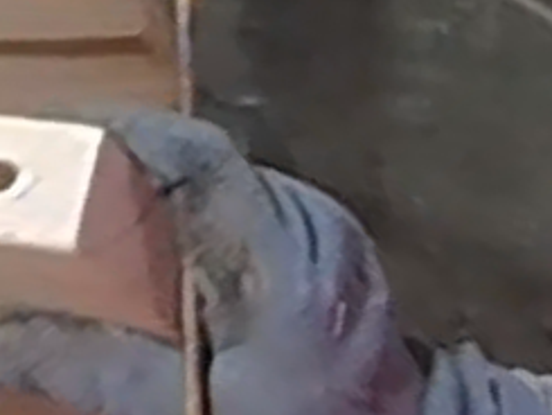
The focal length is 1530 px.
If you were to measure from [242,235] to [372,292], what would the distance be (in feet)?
0.143

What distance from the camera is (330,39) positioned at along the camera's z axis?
1732 mm

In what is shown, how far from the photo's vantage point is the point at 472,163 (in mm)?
1679

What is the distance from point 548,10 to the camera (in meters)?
1.762

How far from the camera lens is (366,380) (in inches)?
14.22

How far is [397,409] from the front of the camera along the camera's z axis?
0.374m

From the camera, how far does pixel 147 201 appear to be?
0.343 m

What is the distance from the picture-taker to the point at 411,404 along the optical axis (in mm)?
378

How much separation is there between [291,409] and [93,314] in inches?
2.00

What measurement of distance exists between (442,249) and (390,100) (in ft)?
0.777

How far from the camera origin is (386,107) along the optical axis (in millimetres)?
1732

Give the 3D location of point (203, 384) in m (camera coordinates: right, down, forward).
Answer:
(-0.017, 0.041, 0.353)

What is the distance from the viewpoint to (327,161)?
171.5 cm

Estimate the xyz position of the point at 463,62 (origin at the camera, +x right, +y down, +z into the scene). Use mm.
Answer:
(215, -168, 1778)

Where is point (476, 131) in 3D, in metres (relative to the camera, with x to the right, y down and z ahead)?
(0.225, -0.085, 1.732)
